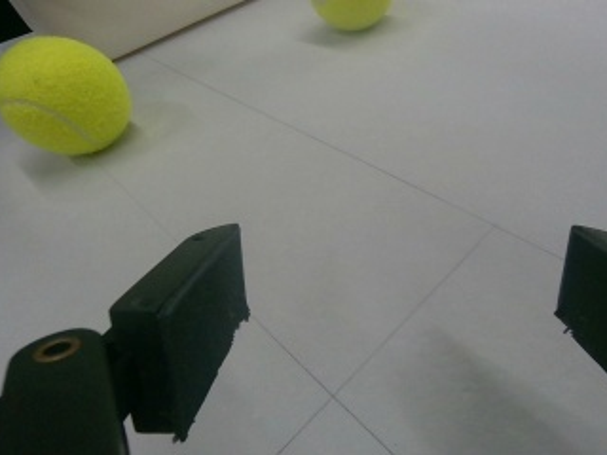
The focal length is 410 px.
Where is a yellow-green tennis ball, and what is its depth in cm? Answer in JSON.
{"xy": [61, 91], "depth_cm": 21.6}
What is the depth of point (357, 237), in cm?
17.9
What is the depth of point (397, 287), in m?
0.16
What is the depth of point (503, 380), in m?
0.13
